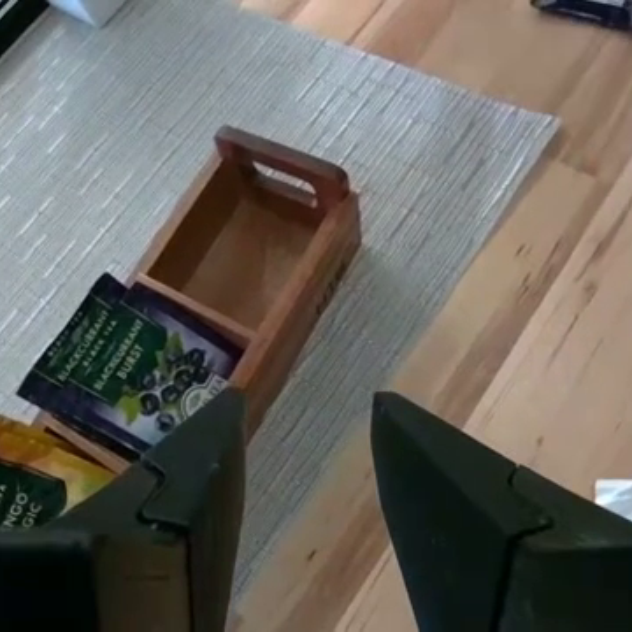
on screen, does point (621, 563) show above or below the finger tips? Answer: Below
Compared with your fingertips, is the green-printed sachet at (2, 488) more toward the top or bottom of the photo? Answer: Bottom
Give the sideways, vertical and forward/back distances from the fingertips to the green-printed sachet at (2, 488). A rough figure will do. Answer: Left by 12 cm / down by 9 cm / forward by 10 cm
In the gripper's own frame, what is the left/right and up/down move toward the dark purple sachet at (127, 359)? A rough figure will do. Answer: Left by 7 cm / down by 5 cm
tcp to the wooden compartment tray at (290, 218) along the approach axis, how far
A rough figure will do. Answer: 21 cm
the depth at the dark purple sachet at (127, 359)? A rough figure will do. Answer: 25 cm
